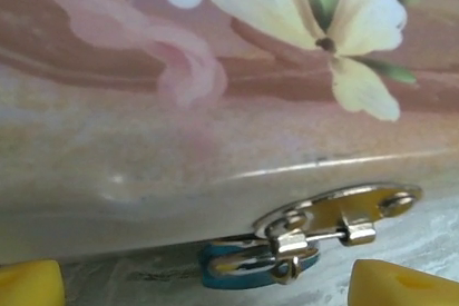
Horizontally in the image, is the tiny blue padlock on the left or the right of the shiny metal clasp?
Left
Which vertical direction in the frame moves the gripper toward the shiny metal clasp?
Up
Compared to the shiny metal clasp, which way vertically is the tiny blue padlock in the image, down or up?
Down
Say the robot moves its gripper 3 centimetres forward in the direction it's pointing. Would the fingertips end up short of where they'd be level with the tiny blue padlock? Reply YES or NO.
NO
